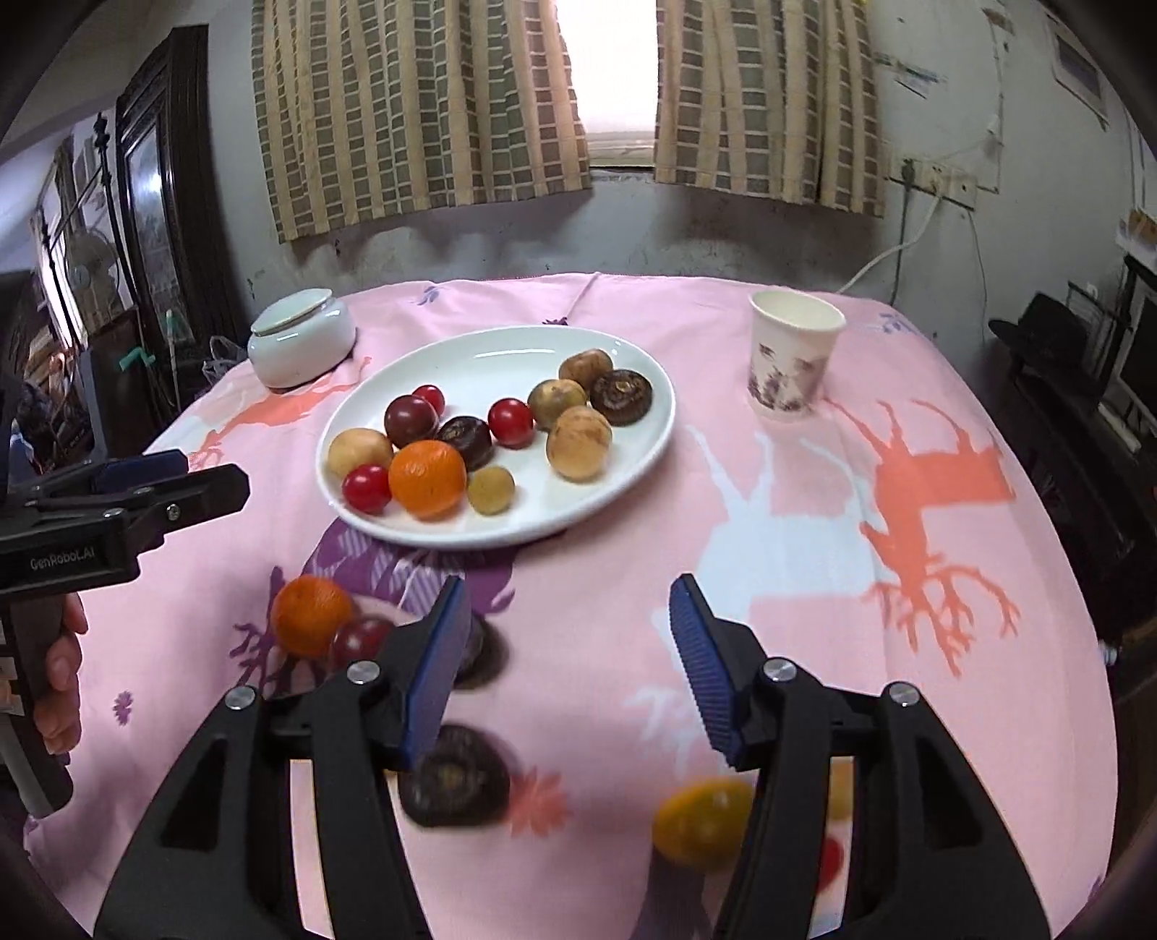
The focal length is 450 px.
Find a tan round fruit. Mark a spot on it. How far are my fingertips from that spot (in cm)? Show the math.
Where the fingertips would meet: pixel (576, 595), depth ≈ 12.9 cm
Tan round fruit: pixel (579, 453), depth ≈ 26.0 cm
Ahead = object depth - fingertip depth = 26.0 - 12.9 = 13.1 cm
Right of the fingertips ≈ 0.3 cm
Down from the fingertips ≈ -4.8 cm
Distance = sqrt(ahead^2 + right^2 + down^2) = sqrt(13.1^2 + 0.3^2 + (-4.8)^2) = 14.0 cm
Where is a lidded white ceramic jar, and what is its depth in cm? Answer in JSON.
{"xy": [302, 337], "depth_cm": 40.1}
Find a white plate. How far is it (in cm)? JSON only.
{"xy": [507, 362], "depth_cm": 38.3}
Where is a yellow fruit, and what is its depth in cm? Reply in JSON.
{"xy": [703, 821], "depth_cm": 10.9}
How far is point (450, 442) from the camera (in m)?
0.278
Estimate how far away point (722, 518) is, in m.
0.245
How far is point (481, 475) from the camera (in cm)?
25.1
